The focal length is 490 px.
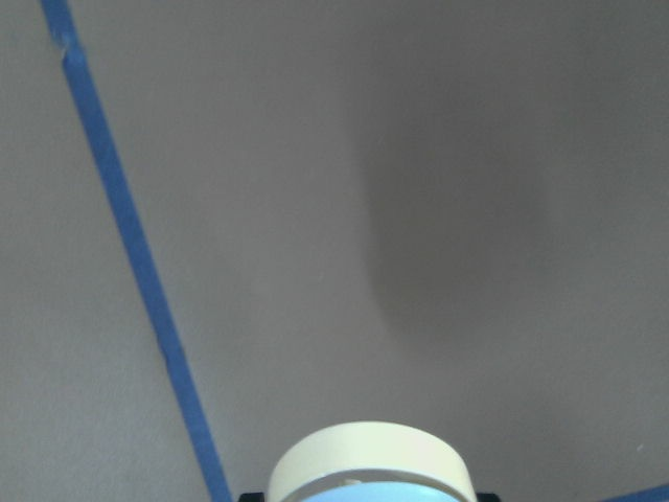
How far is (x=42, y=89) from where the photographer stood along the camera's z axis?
7.75 inches

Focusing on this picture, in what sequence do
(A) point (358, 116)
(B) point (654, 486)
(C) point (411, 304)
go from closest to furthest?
(A) point (358, 116) → (C) point (411, 304) → (B) point (654, 486)

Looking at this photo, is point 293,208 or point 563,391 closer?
point 293,208

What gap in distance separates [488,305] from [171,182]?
0.151 meters

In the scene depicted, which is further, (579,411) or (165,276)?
(579,411)

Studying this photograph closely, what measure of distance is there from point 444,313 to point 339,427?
10.9 centimetres

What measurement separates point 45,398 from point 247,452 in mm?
98

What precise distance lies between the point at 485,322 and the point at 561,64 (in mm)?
116

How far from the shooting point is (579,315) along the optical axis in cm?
22.6

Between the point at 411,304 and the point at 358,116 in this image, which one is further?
the point at 411,304

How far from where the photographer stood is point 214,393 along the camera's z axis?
23.1 centimetres

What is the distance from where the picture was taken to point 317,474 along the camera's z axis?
0.120m

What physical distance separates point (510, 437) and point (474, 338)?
0.058m

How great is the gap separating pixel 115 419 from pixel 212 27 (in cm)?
18.3

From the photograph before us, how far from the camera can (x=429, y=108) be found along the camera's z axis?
7.99 inches

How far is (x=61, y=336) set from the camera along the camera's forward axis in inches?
8.71

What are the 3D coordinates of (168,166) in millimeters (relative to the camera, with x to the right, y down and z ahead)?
(-70, -37, 206)

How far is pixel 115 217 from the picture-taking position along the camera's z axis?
210 mm

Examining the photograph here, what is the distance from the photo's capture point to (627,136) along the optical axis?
20.7 centimetres

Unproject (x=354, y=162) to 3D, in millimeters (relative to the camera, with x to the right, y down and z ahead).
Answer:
(8, -39, 207)

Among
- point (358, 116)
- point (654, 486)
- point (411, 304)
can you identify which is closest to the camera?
point (358, 116)

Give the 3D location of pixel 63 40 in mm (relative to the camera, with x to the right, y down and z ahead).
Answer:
(-108, -85, 193)

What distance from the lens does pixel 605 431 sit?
0.793 feet
